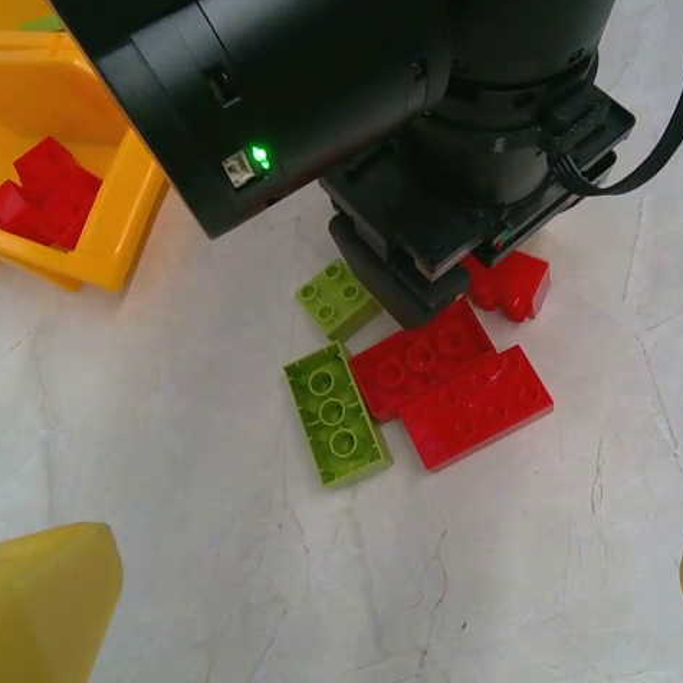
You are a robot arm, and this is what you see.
Input: Which way should the orange plastic bin at pixel 19,86 slide to reach the farther side edge of the photo, left or right?
Output: right
Input: With image x growing to the right, if the target is the long lime green brick at pixel 344,437 and the gripper is at the red lego at pixel 498,396, is the error (target x minus gripper x) negative or positive?
Output: negative
Input: To push the long lime green brick at pixel 344,437 closer to the red lego at pixel 498,396, which way in the camera image should the gripper shove it, right or left?
Output: right
